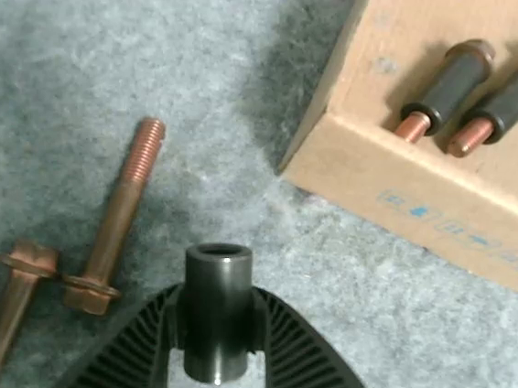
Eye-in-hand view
1. I want to know how far the sleeve near (218, 274) is from the camera.
1: 7.0 centimetres
2: 10.9 centimetres
3: 26.4 centimetres
4: 16.9 centimetres
2
2. gripper aperture needed for the sleeve near (218, 274)?
1: 4.2 centimetres
2: 2.2 centimetres
2
3. How much length does the sleeve near (218, 274) have?
1: 2.4 centimetres
2: 1.5 centimetres
3: 0.9 centimetres
4: 3.9 centimetres
4
